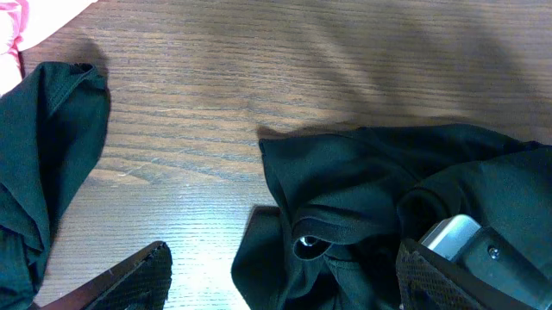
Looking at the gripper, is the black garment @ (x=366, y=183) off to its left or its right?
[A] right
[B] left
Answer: A
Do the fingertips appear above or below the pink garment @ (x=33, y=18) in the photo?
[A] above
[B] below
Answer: B
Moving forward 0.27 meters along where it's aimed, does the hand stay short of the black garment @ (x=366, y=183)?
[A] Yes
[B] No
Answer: B
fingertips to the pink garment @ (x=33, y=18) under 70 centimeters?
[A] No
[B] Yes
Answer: B
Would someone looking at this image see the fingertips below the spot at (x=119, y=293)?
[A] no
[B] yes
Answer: A
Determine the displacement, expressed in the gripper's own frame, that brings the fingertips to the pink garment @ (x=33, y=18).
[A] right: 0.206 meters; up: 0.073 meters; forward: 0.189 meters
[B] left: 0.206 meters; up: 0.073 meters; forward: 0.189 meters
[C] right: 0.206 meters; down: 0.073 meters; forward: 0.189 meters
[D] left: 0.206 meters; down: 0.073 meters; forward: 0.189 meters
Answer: B
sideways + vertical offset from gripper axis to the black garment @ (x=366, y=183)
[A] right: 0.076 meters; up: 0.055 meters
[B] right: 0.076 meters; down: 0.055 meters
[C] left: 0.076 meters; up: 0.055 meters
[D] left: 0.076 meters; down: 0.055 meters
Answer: B
